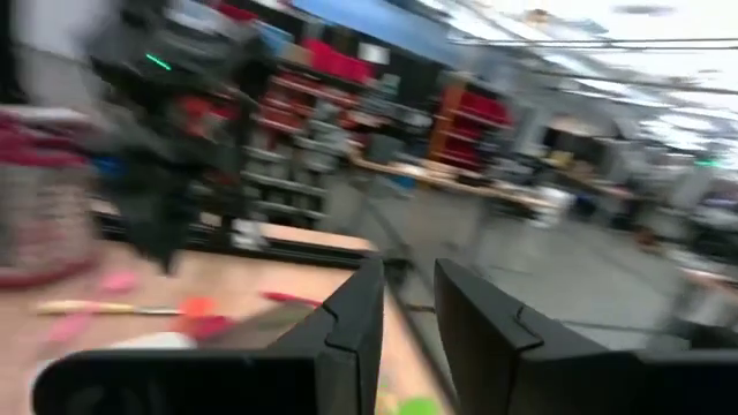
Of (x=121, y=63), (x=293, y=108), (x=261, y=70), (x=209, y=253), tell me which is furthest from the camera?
(x=293, y=108)

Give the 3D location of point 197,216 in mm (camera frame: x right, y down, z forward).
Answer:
(-185, 5, 399)

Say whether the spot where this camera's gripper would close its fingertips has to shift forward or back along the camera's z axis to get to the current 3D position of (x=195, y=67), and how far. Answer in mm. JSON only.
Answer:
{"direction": "forward", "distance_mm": 295}

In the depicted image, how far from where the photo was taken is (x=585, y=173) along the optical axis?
18.112 feet

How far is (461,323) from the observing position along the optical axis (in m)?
0.082

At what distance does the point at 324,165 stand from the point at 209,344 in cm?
213.8

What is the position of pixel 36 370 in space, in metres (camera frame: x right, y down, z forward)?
(-0.392, 0.187, 0.434)

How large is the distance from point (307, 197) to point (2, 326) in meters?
2.207

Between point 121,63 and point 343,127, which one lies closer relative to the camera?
point 121,63

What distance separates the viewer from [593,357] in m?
0.041

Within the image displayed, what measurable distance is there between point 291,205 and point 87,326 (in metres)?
2.158

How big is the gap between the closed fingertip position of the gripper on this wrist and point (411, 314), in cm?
70.1

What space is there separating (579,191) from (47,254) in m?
6.228

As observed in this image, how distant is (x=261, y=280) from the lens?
2.451 ft

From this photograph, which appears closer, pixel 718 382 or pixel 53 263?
pixel 718 382

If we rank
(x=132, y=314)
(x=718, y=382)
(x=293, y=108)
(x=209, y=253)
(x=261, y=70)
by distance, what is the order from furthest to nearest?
(x=293, y=108), (x=209, y=253), (x=261, y=70), (x=132, y=314), (x=718, y=382)

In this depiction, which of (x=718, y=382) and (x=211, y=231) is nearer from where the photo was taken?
(x=718, y=382)

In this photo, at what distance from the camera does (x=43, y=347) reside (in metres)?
0.464

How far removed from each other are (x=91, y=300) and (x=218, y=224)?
0.957 feet

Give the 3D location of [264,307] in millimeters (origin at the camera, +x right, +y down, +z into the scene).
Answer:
(-191, 174, 675)

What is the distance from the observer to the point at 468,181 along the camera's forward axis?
3034 millimetres

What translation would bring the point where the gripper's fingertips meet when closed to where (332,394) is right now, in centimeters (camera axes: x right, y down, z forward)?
(-1.4, 0.1, -7.0)

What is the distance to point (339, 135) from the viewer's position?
8.182ft

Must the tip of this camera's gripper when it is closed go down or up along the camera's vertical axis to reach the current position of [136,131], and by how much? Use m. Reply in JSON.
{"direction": "up", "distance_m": 0.086}

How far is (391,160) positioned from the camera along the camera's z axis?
2.745 meters

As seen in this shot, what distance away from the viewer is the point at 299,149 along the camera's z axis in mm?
2490

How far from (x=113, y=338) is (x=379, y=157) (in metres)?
2.253
